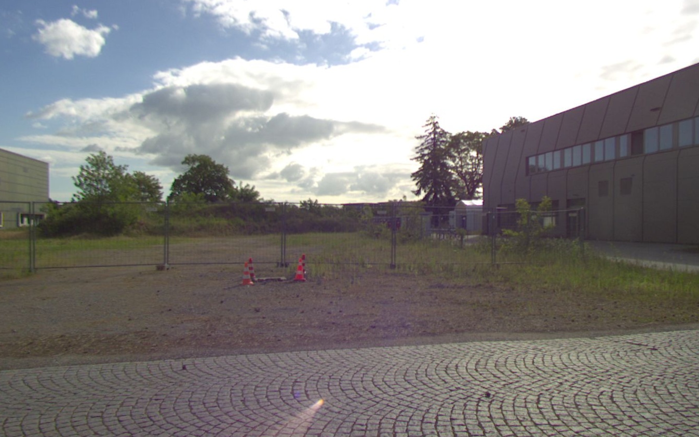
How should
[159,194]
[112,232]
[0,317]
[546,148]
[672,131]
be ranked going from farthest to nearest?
[159,194], [112,232], [546,148], [672,131], [0,317]

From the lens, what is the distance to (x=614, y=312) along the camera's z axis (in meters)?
8.82

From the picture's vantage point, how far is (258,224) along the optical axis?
68959mm

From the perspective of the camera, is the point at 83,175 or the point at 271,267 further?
the point at 83,175

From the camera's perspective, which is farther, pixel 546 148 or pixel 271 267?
pixel 546 148

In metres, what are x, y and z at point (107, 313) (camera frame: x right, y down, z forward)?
(-4.05, 1.55, 8.90)

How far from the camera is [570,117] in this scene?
129 feet

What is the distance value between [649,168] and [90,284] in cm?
3147

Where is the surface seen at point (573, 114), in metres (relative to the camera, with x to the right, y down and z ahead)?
(17.22, -7.79, 39.00)

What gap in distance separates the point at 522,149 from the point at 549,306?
39.9 meters

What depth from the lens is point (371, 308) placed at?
9.20 m

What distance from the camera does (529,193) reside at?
4534cm

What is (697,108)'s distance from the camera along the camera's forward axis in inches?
1099

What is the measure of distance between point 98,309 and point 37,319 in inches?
37.7

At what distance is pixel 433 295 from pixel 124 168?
47992mm

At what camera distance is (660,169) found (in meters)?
30.4

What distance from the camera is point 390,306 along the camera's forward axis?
31.1ft

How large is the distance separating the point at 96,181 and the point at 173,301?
45324mm

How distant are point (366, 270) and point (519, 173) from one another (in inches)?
1384

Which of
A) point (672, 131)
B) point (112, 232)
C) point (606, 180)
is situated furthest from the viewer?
point (112, 232)

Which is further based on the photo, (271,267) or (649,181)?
(649,181)

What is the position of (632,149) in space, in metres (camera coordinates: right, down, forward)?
(18.75, -4.41, 33.36)

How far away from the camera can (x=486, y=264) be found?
1667 cm
